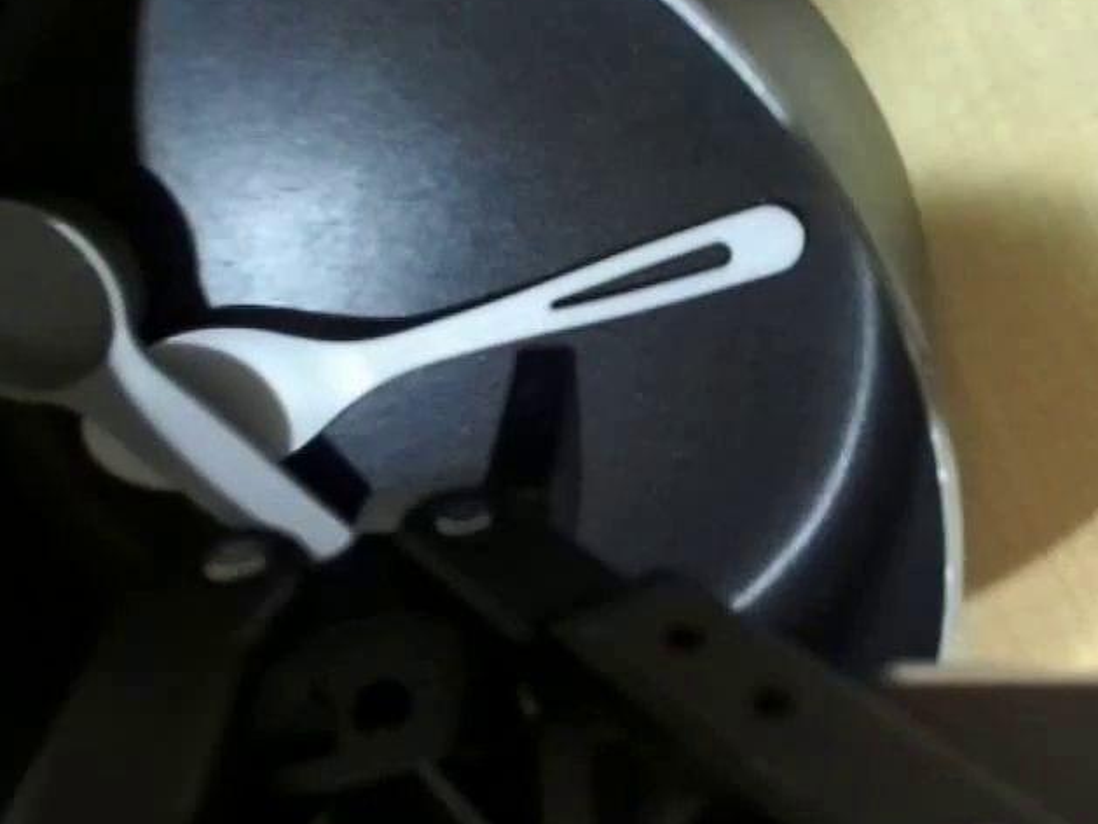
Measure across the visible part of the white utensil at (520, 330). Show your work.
Physical size ≈ 11.9 cm
Edge pixels: (205, 400), (785, 272)
Size in the image = √((785 - 205)² + (400 - 272)²) = 594 px
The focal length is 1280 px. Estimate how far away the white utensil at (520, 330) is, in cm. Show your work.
Distance from the camera = focal length × physical size / size in the image = 1280 × 11.9 / 594 = 25.6 cm
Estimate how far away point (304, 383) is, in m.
0.256
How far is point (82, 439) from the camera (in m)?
0.264
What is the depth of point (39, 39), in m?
0.237
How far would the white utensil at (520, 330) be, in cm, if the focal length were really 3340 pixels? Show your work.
Distance from the camera = focal length × physical size / size in the image = 3340 × 11.9 / 594 = 66.9 cm
